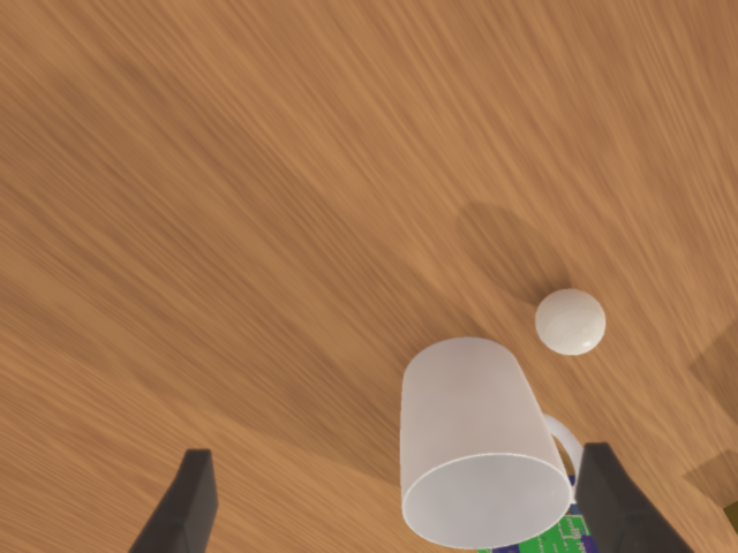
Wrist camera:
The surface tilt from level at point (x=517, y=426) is 88°.
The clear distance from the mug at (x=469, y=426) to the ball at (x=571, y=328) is 2.7 centimetres.
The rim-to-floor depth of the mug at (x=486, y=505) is 9.2 centimetres.
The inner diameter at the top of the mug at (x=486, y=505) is 9.3 centimetres.
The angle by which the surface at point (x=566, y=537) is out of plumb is 0°.
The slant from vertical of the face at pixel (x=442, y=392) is 4°.
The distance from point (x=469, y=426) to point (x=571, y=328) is 8.1 centimetres.
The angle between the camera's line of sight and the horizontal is 54°.
